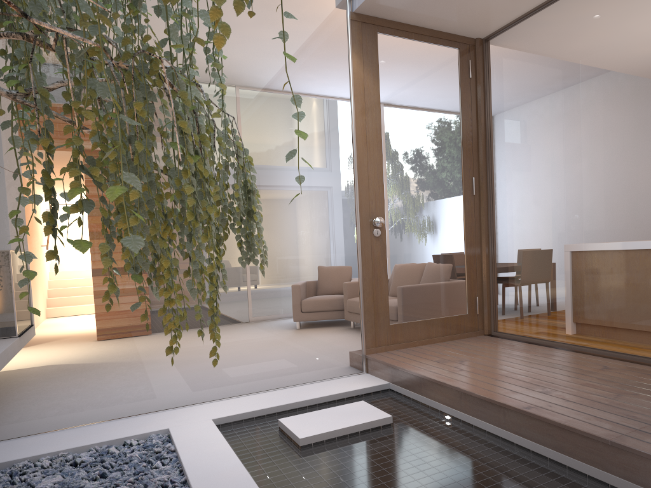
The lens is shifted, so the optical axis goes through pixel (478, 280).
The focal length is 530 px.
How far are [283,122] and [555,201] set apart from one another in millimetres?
1938

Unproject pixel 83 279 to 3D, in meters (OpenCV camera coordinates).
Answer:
(-2.18, 0.00, 2.97)

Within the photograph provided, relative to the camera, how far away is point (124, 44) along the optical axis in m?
1.05

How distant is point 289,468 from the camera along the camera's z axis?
2.39 metres

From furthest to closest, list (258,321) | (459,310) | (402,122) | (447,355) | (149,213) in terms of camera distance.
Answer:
(459,310) → (402,122) → (447,355) → (258,321) → (149,213)

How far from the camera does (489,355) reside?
3.70m

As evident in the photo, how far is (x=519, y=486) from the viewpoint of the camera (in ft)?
6.88

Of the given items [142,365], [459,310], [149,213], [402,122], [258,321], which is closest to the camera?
[149,213]

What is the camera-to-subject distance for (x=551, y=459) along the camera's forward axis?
7.66 feet

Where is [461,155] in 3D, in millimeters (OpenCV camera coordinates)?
(-140, -1021, 4372)

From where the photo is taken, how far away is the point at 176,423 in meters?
2.97

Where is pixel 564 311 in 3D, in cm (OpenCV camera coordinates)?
(64, 22, 383)

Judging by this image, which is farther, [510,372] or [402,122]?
[402,122]

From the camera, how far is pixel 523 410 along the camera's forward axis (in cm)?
246

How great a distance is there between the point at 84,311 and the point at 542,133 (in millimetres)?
3062

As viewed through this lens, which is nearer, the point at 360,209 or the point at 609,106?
the point at 609,106

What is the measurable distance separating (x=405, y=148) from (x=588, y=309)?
185 centimetres

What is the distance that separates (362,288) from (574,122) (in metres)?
1.88

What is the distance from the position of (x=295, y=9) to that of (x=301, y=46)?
9.3 inches

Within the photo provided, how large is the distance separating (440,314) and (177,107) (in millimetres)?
3322

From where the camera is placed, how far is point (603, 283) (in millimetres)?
3508

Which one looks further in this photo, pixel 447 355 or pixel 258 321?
pixel 447 355

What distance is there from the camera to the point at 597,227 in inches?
139
